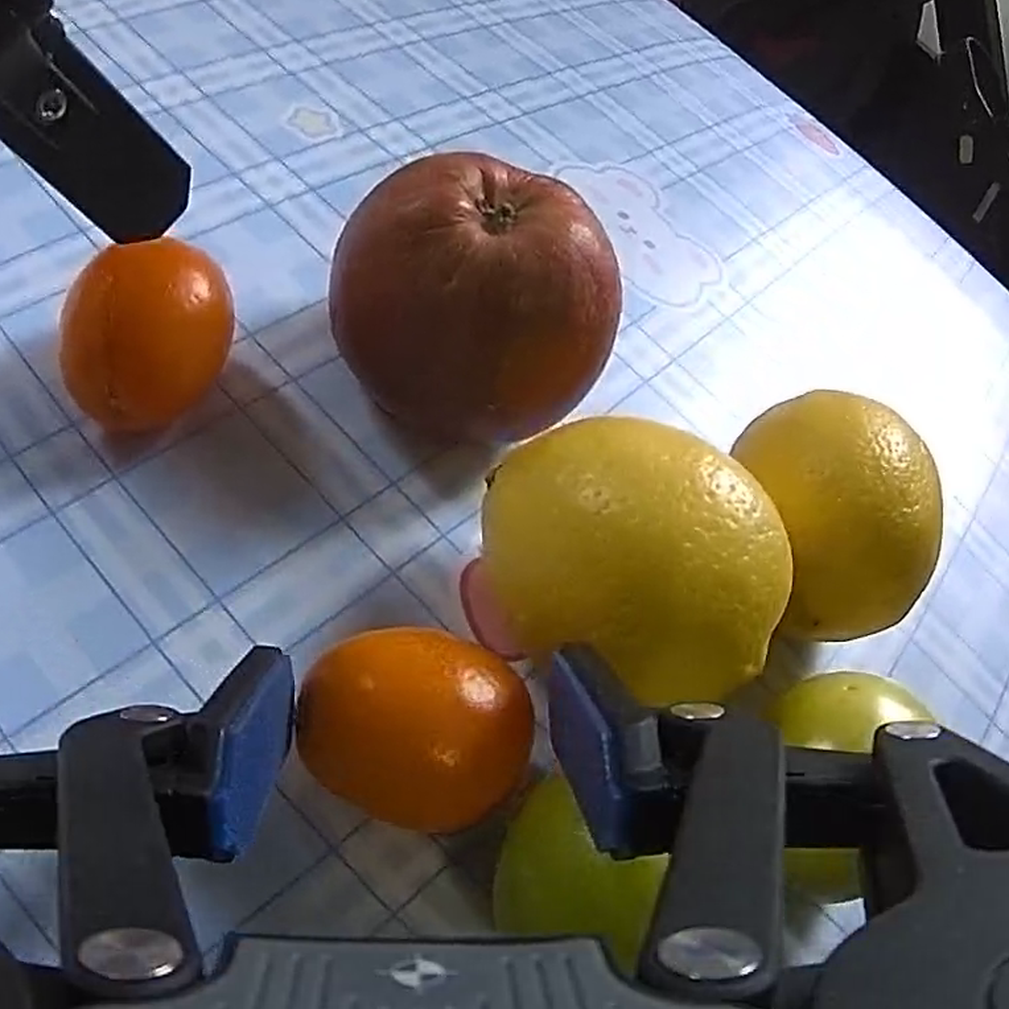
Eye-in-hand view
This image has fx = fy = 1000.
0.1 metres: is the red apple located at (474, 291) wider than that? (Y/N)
N

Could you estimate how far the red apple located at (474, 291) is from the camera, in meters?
0.197 metres

